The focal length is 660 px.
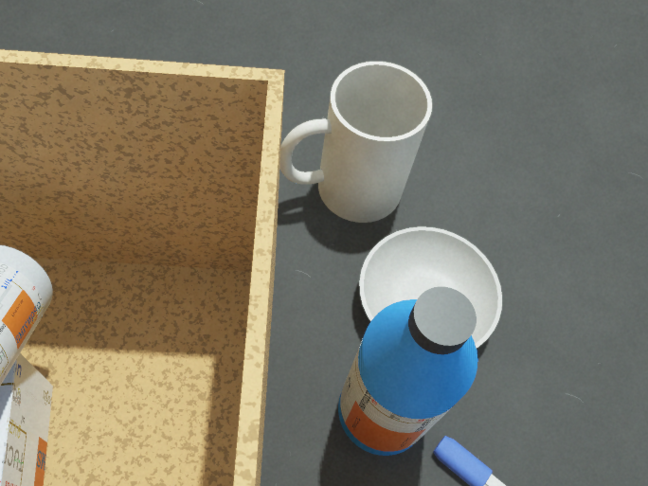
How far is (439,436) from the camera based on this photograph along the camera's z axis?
468 mm

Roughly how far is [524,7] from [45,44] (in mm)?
474

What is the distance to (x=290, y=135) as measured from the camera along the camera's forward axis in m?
0.473

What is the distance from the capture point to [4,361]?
0.348 meters

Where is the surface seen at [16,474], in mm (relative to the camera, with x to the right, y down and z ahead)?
(-179, 134, 378)

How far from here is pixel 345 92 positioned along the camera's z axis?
0.492 metres

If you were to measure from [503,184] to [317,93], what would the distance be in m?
0.185

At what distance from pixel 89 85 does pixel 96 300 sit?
0.687ft

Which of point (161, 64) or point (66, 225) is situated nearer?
point (161, 64)

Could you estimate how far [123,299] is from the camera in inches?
19.35

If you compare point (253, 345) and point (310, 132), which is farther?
point (310, 132)

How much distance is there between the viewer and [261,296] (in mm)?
268

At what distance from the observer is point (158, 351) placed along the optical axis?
0.476 metres

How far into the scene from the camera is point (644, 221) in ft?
1.869

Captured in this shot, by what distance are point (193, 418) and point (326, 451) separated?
0.095 metres

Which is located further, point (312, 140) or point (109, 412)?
point (312, 140)

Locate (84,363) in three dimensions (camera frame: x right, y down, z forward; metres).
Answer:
(-0.171, 0.086, 0.466)
